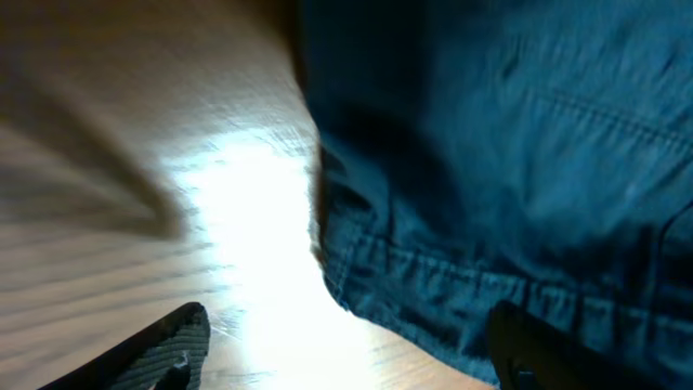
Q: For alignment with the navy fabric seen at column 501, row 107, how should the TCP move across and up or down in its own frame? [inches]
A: right: 1.9 inches, up: 1.9 inches
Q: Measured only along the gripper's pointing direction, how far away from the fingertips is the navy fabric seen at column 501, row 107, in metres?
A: roughly 0.042 metres
